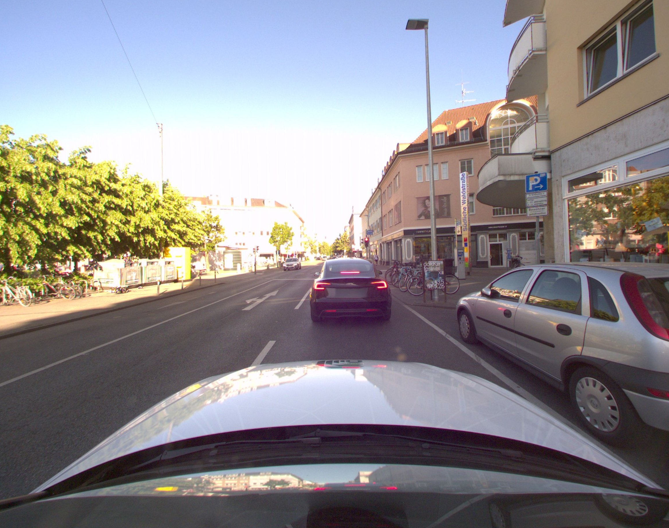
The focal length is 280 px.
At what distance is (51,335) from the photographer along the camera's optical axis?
21.3ft

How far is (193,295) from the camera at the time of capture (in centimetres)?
1316

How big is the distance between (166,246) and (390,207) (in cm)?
2352

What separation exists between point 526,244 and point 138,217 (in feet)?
94.3

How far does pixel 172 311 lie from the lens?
28.9 feet

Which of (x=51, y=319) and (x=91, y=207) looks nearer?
(x=51, y=319)

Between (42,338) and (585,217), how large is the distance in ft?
46.7

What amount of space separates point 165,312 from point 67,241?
8281mm

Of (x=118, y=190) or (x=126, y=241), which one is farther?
(x=126, y=241)

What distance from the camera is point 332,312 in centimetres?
588

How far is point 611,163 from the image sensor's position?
665 centimetres

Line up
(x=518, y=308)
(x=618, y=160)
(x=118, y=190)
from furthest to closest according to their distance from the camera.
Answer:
(x=118, y=190), (x=618, y=160), (x=518, y=308)

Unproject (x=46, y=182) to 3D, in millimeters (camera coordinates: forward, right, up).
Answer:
(11753, -12175, 3412)

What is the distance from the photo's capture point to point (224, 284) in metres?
18.6

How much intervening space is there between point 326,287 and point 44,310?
10.3 meters

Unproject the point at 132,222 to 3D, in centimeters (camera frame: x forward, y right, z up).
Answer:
(1546, -1117, 230)

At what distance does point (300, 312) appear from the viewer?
7.84 meters

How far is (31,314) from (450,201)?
27209 millimetres

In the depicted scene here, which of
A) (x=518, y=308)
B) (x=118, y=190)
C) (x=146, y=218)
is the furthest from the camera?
(x=146, y=218)

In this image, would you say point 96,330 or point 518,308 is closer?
point 518,308

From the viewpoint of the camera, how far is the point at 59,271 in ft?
44.7

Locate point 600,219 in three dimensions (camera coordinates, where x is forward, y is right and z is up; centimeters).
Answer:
(814, 780, 130)

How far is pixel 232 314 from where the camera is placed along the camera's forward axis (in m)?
7.56
